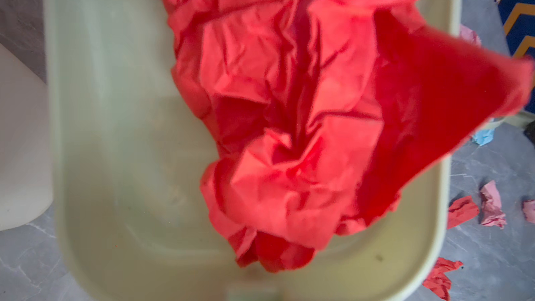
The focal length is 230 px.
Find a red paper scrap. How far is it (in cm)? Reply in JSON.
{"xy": [436, 282], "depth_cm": 37.7}
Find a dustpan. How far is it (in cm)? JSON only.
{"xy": [134, 108], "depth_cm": 9.4}
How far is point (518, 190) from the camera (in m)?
0.480
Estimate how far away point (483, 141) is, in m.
0.464
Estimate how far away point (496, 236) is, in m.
0.449
